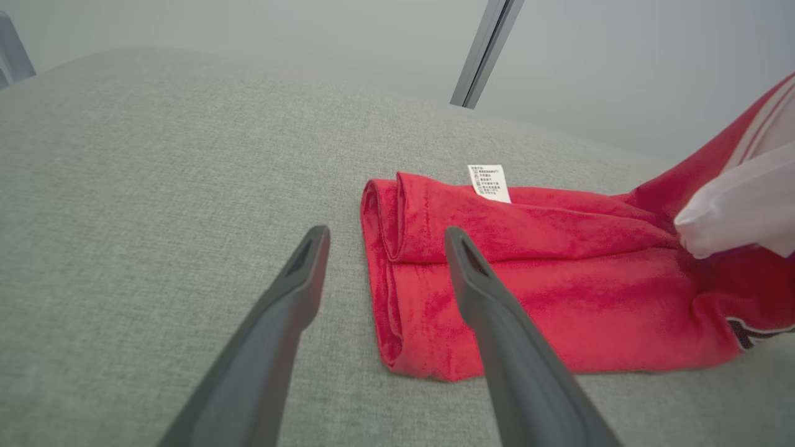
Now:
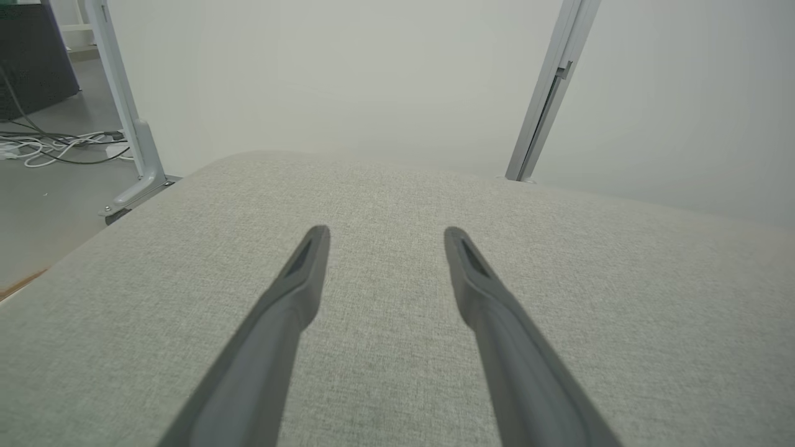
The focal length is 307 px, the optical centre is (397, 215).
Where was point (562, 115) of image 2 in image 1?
[512, 41]
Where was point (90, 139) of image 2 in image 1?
out of view
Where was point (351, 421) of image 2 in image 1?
hidden
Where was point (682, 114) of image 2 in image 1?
[627, 53]
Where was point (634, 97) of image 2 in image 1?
[585, 29]
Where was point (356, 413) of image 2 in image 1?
hidden
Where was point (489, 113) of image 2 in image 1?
[436, 31]
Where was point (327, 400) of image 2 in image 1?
[188, 348]
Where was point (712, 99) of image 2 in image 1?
[657, 39]
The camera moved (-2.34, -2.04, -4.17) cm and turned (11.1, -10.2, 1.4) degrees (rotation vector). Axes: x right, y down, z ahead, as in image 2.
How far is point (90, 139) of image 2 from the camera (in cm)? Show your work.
In image 1: out of view, so can't triangulate
Depth by eye ≈ 110.4 cm
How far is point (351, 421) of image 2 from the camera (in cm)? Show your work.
In image 1: hidden, so can't triangulate
Depth by eye ≈ 15.5 cm
